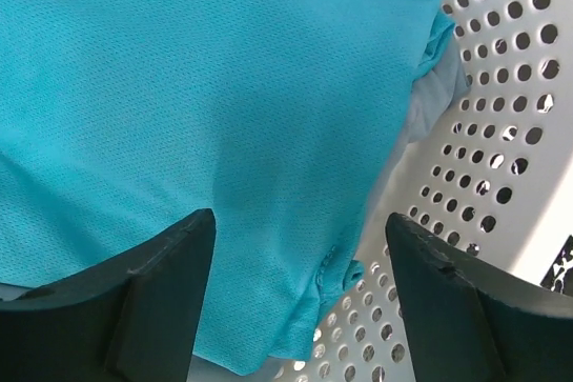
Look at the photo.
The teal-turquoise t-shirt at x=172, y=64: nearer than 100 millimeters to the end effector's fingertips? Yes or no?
yes
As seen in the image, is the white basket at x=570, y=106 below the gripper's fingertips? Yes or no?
no
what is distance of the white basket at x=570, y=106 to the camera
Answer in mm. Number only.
130
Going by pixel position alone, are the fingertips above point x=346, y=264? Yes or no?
yes
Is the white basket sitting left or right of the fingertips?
right
